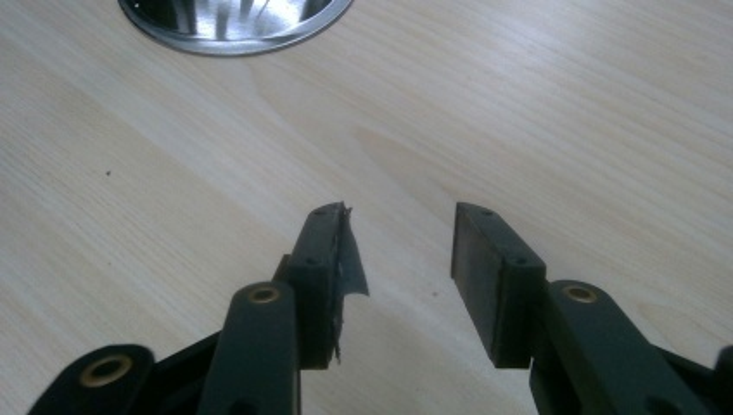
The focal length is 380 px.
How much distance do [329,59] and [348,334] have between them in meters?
0.144

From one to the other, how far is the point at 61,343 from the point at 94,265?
0.102 ft

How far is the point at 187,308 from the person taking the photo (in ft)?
0.499

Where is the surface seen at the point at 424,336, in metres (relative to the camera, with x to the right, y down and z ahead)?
(0.024, 0.052, 0.152)

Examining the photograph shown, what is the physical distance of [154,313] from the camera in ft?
0.494

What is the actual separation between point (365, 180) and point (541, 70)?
122mm

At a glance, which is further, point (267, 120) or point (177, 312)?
point (267, 120)

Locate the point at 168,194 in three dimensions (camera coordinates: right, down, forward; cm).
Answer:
(-9.0, -0.6, 17.1)

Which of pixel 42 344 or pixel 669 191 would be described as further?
pixel 669 191

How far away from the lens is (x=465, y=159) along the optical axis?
0.606ft

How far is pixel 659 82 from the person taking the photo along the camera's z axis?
0.210 metres

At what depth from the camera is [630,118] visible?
199 millimetres

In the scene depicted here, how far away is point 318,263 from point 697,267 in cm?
18.5

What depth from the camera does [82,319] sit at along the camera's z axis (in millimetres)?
149

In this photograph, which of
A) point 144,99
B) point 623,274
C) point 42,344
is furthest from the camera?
point 144,99

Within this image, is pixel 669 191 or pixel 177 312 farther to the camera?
pixel 669 191

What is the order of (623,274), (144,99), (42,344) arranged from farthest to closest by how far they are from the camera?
(144,99) → (623,274) → (42,344)

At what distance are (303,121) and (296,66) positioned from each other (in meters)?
0.037

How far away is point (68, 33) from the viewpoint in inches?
8.09

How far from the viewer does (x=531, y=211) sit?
176 millimetres

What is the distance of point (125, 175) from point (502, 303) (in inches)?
6.85

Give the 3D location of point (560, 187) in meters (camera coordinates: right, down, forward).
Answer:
(0.094, -0.009, 0.181)

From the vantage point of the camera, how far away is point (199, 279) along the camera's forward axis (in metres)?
0.157
